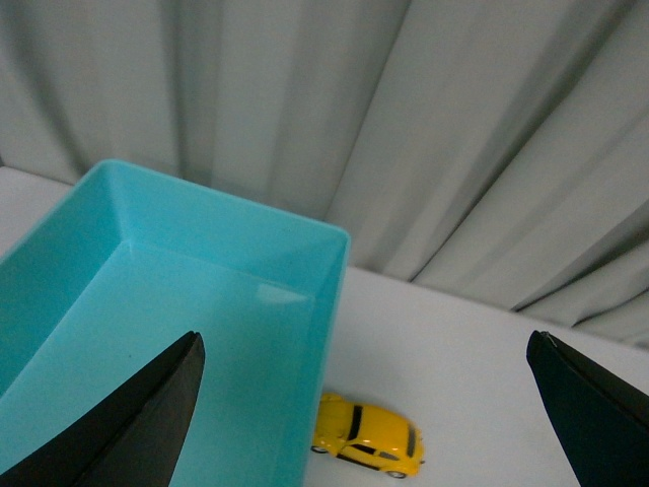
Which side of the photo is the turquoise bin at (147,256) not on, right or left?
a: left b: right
b
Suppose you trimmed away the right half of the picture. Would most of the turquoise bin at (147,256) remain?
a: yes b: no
a
